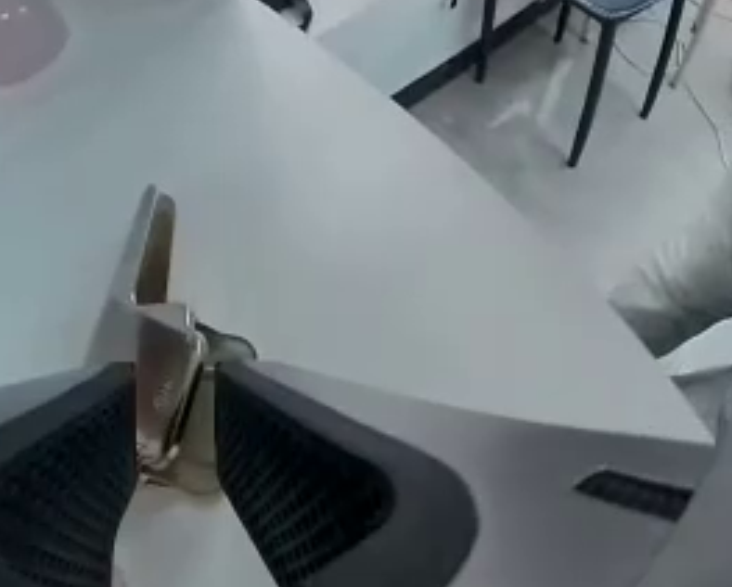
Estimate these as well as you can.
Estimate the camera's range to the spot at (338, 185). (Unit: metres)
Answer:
Roughly 0.180 metres.
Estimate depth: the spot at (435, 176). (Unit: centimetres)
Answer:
It's 18.2 centimetres away.
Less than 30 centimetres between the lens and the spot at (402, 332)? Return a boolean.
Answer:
True
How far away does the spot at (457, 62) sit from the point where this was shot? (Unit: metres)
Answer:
It's 1.067 metres away.
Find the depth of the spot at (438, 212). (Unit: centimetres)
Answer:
Looks like 17.6 centimetres.
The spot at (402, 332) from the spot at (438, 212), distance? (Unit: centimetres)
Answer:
I'd say 4.9 centimetres.
